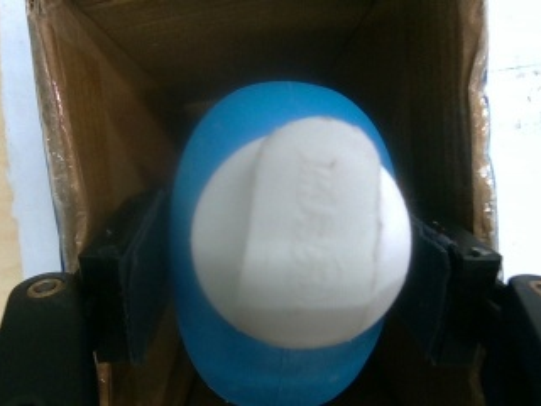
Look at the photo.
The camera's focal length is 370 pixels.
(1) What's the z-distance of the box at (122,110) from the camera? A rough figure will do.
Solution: Somewhere near 5in.
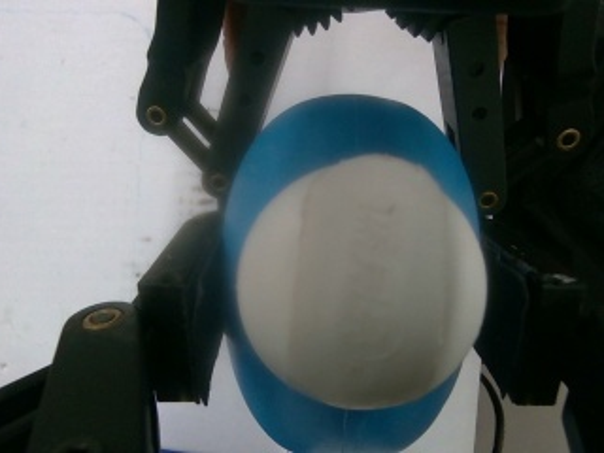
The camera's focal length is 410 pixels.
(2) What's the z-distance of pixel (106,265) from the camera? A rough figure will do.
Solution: Somewhere near 14in.
